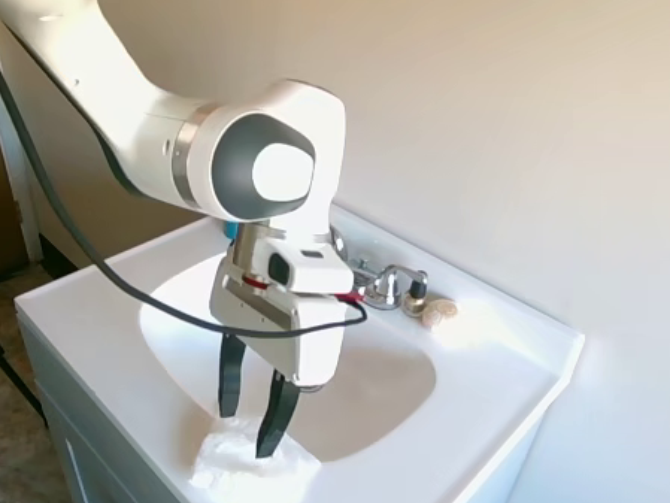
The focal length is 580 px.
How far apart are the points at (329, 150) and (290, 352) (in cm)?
18.2
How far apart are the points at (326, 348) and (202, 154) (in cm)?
19.3
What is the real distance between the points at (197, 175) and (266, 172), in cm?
5.2
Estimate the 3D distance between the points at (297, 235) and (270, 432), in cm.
18.8
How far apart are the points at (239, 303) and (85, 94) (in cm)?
25.0
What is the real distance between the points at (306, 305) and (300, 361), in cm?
4.8
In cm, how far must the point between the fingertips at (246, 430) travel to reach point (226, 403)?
4.2
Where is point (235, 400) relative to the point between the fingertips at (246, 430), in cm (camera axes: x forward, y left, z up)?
3.3, 1.5, 2.2
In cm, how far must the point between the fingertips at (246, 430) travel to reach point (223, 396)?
4.8
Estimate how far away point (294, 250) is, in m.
0.520
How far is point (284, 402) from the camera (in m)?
0.540
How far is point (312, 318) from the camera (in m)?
0.488
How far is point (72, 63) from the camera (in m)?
0.429
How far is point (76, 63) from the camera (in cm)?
43.1
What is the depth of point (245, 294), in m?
0.589
